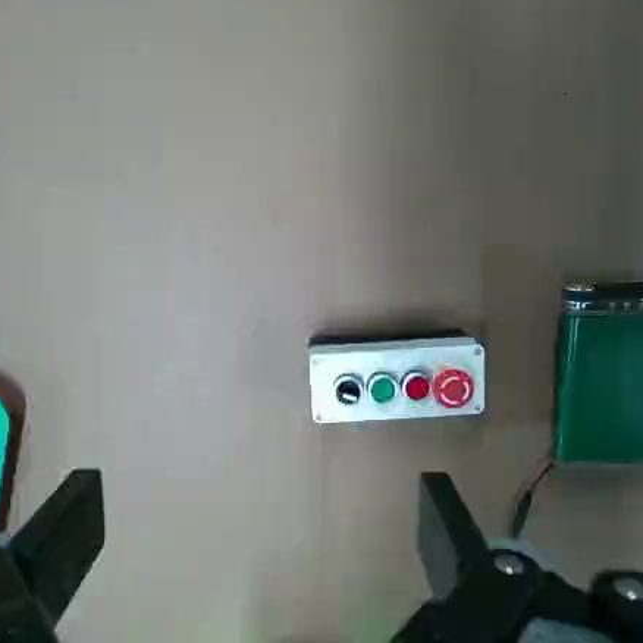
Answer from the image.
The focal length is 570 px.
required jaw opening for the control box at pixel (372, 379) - 0.077 m
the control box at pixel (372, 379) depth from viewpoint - 0.550 m
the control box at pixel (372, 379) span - 0.168 m
